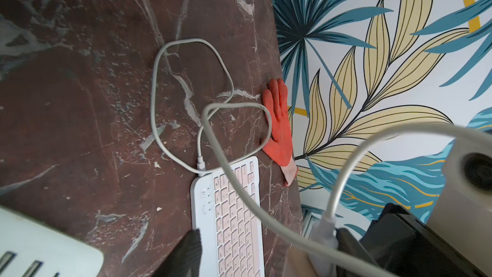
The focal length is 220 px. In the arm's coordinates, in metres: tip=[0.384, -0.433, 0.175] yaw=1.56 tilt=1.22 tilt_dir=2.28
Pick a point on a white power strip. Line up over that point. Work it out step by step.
White power strip: pixel (19, 267)
Where the gripper would land: (265, 237)
Offset right in the picture ≈ -0.033 m
Offset up in the picture ≈ -0.021 m
Picture right, in the arm's axes = (cos(yaw), sin(yaw)) = (cos(1.56), sin(1.56)) = (0.011, 1.000)
Picture up, in the arm's axes = (-sin(yaw), cos(yaw)) = (-1.000, 0.011)
Move = offset right × picture right + offset up × picture up = -0.033 × (0.011, 1.000) + (-0.021) × (-1.000, 0.011) = (0.021, -0.033) m
New position = tip + move = (0.384, -0.433) + (0.021, -0.033) = (0.405, -0.466) m
Length of the move = √(0.021² + (-0.033)²) = 0.039 m
Lined up before moving (within 0.02 m)? 0.039 ≥ 0.02, so no
